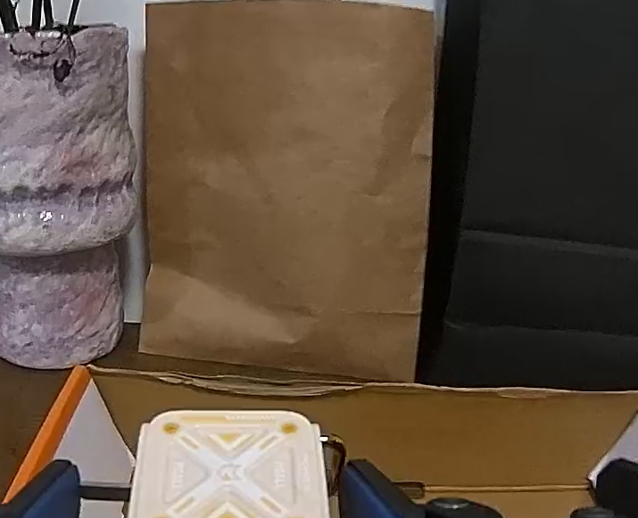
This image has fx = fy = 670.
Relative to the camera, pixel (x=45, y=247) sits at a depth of forty-one centimetres.
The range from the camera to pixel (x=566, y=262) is forty-four centimetres.
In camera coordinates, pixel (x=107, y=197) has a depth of forty-four centimetres.
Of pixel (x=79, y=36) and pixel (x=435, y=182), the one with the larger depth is pixel (x=435, y=182).
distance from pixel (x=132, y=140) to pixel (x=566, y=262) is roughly thirty-two centimetres
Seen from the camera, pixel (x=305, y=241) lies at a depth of forty-seven centimetres.
